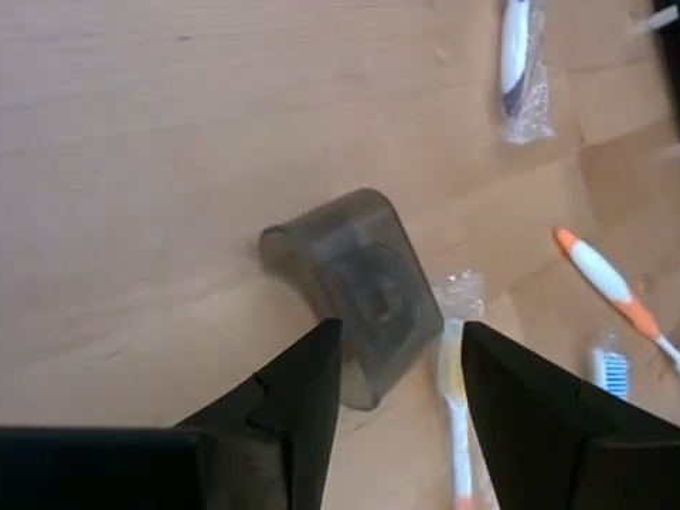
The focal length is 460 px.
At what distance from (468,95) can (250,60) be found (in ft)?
0.348

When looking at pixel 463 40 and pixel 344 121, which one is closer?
pixel 344 121

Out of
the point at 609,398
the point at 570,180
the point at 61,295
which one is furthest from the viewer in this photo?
the point at 570,180

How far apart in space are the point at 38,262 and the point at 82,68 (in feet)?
0.161

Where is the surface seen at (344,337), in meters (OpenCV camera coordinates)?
(0.001, 0.022, 0.120)

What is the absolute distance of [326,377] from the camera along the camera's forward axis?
0.081m

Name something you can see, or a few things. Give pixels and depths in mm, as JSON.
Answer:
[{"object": "small grey translucent case", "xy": [354, 289], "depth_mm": 121}, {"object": "orange toothbrush", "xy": [452, 411], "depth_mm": 169}]

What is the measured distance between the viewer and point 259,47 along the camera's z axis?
145mm

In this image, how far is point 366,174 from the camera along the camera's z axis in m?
0.163

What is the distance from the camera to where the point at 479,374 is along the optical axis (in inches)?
3.59

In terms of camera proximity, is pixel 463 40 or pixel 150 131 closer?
pixel 150 131

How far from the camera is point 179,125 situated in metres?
0.127

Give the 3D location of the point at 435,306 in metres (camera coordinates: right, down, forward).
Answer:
(0.030, 0.016, 0.140)

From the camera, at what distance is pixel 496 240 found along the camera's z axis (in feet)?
0.663

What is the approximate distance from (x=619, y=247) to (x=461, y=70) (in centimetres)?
15.7

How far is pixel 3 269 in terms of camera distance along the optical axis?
101 mm

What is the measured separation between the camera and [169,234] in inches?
4.78

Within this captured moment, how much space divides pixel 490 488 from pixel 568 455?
0.443ft
